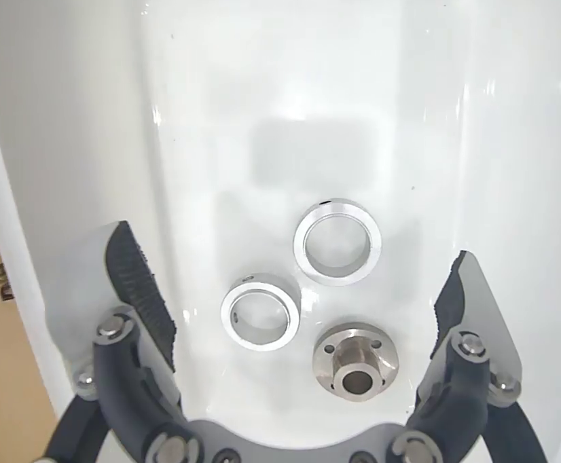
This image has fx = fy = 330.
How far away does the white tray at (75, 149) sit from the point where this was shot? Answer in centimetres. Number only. 18.8
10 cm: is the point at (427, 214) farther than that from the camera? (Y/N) Y
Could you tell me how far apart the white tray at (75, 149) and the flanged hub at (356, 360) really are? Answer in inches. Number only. 8.1
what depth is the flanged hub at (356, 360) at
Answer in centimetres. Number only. 19.3
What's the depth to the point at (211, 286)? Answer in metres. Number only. 0.212
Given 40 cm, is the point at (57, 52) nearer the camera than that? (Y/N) Y
